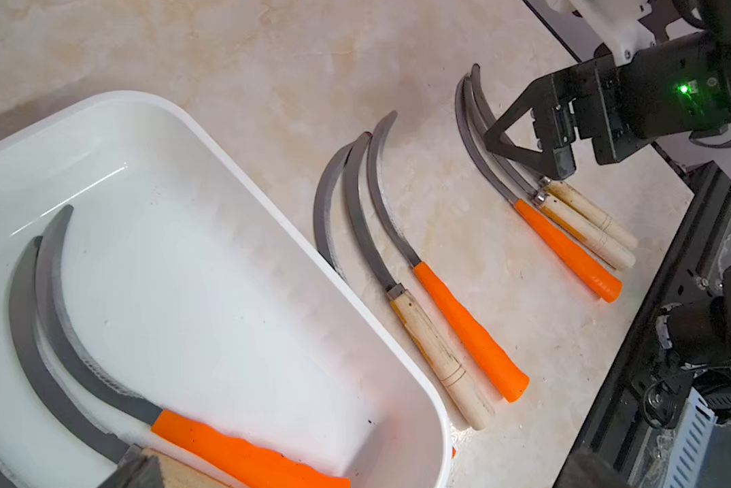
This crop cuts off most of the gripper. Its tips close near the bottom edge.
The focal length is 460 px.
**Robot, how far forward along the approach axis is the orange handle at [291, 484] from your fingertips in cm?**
Approximately 14.6 cm.

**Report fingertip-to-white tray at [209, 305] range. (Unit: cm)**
Approximately 29.0 cm.

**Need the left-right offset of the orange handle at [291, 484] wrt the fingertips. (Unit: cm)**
4.6 cm left.

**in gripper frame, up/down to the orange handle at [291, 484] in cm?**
20.9 cm down.

